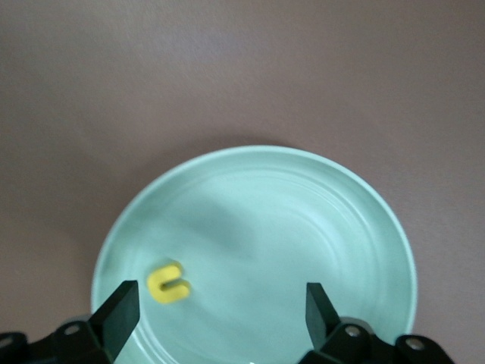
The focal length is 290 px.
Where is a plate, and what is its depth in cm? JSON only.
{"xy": [303, 205], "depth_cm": 19.2}
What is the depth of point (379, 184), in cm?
20.0
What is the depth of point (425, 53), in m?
0.189
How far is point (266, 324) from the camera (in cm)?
20.5
